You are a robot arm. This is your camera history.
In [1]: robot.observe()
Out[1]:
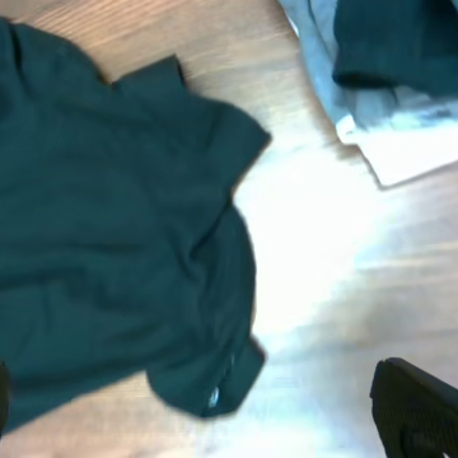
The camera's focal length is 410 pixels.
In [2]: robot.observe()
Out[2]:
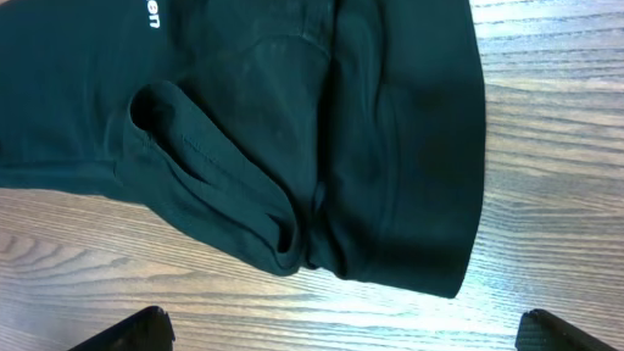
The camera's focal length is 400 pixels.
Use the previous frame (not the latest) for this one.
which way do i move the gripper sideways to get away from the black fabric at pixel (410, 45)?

left

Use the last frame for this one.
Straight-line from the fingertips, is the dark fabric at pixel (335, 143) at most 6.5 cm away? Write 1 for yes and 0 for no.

0

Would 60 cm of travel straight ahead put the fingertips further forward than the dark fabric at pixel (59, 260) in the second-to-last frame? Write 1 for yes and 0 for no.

1

